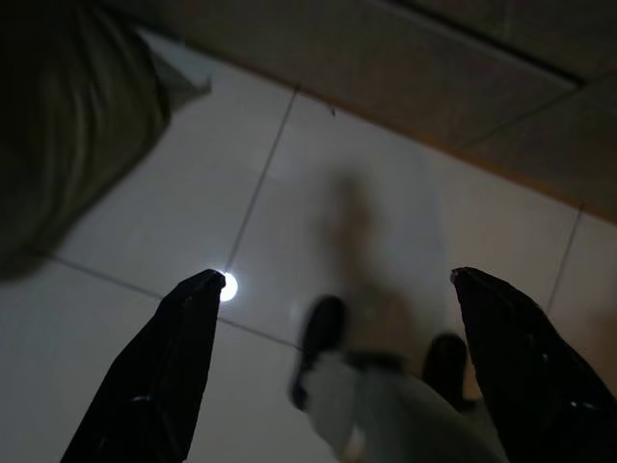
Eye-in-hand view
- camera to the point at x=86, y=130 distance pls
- Around 21.0 inches.
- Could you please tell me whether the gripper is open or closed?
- The gripper is open, with its two fingers spread apart.
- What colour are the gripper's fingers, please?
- The gripper's fingers are black.
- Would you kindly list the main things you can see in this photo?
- Two gripper fingers, floor tiles, a person's legs and dark footwear, a dark greenish bulky object, and a bright spot of light.
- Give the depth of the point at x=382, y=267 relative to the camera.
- The camera is 26.6 inches from the point at x=382, y=267.
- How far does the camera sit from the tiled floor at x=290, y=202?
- The depth is 26.6 inches.
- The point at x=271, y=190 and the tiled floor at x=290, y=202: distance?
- They're about 1.5 inches apart.
